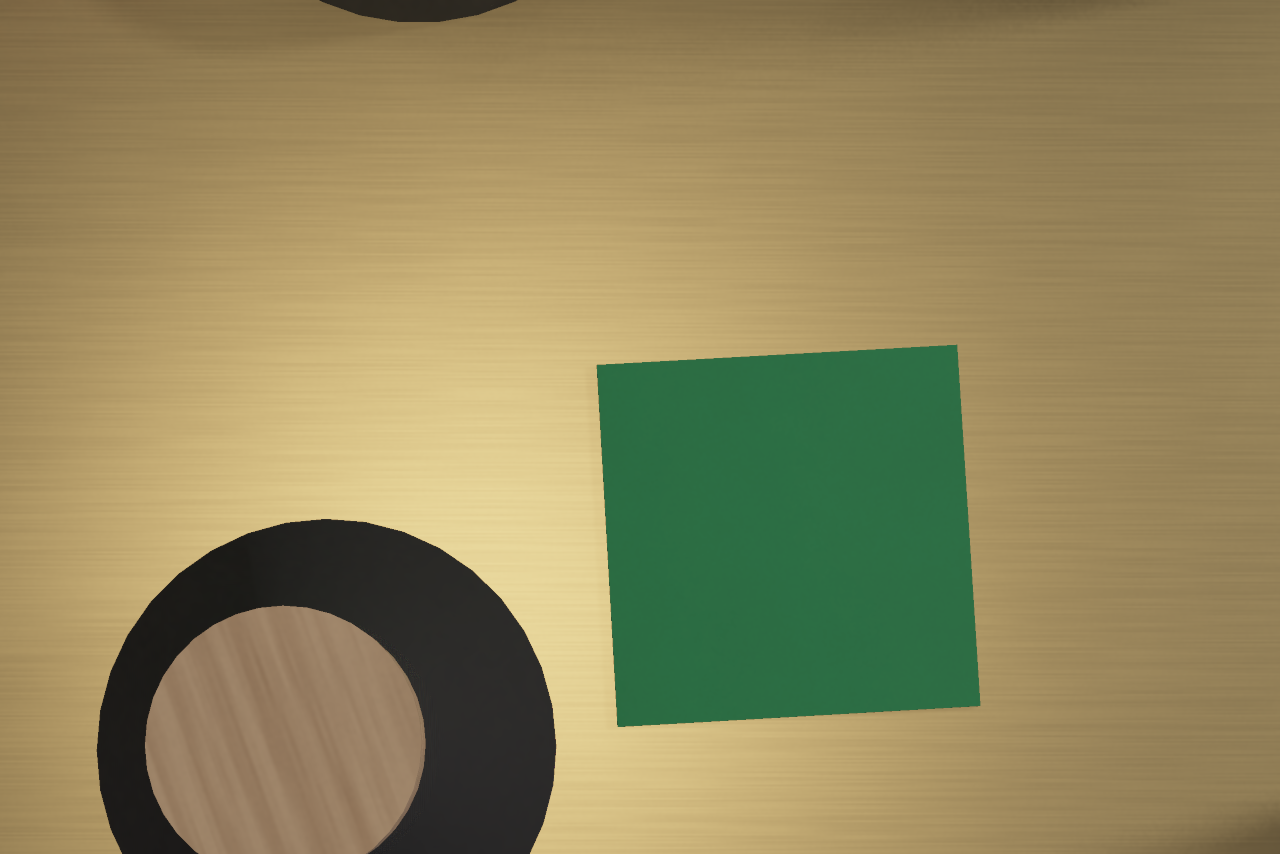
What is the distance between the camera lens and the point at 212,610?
1.733 ft

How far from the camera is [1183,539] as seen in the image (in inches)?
27.31

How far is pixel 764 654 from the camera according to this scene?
27.11 inches

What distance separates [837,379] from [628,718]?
6.5 cm

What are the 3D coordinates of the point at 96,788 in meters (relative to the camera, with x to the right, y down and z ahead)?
(-0.089, 0.059, 0.686)

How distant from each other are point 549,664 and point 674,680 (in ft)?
0.068

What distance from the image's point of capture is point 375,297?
0.694 meters

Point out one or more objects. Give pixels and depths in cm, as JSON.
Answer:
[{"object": "bottle", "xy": [326, 705], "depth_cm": 45.8}]

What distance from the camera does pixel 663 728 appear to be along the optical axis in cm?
68.9

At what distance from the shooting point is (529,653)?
1.804 ft

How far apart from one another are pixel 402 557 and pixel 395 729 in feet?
0.284

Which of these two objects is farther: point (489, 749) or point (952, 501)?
point (952, 501)

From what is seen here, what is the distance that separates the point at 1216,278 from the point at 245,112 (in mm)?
163

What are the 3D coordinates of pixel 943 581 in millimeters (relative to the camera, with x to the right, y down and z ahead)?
(50, 25, 690)

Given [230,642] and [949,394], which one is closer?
[230,642]

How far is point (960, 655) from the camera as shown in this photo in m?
0.689

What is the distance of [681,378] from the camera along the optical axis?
69.2 centimetres

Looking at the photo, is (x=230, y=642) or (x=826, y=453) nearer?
(x=230, y=642)
